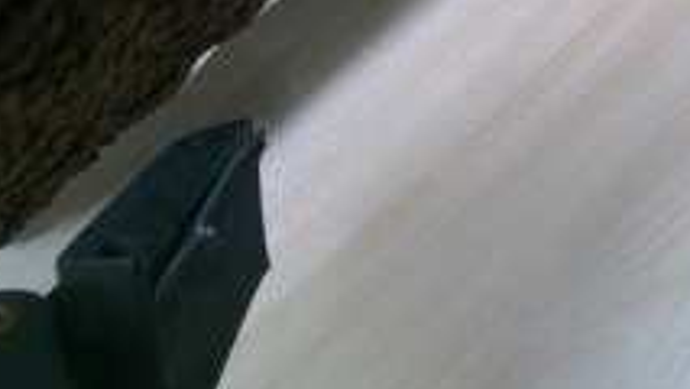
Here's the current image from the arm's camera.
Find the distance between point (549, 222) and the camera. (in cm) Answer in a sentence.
It's about 19.9 cm away.
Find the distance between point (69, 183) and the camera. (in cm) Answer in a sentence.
It's about 19.8 cm away.
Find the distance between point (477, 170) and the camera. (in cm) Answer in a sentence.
It's about 19.7 cm away.
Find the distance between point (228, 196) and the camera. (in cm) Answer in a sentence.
It's about 8.8 cm away.
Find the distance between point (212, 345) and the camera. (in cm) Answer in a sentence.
It's about 8.7 cm away.
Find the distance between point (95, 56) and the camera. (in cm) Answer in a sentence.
It's about 13.6 cm away.
